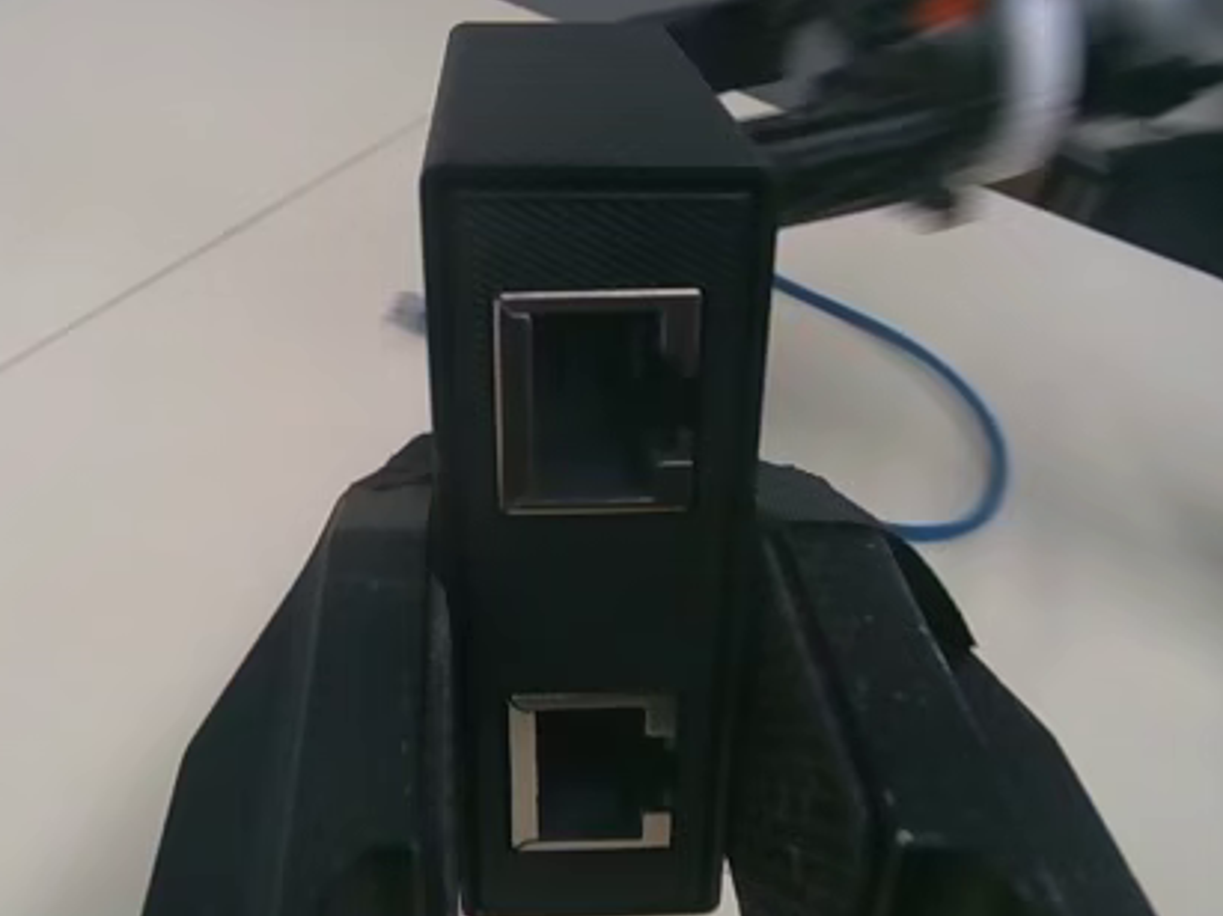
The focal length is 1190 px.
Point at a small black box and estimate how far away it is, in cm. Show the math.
Pixel: (596, 197)
Opposite edges: (438, 471), (754, 471)
Size in pixels = 754 - 438 = 316 px
Real size: about 2.0 cm
Depth = focal length * real size / size in pixels = 1190 * 2.0 / 316 = 7.5 cm
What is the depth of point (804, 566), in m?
0.076
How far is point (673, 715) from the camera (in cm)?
7.7
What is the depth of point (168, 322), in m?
0.382
